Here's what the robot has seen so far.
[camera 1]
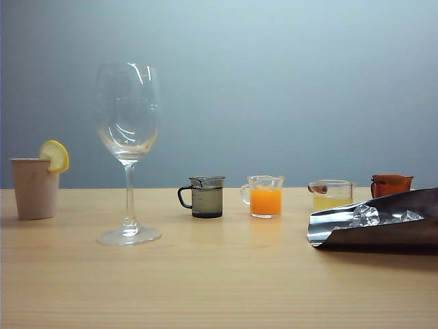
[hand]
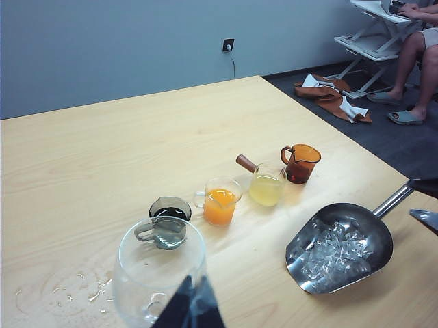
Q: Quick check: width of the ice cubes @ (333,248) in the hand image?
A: 11.0 cm
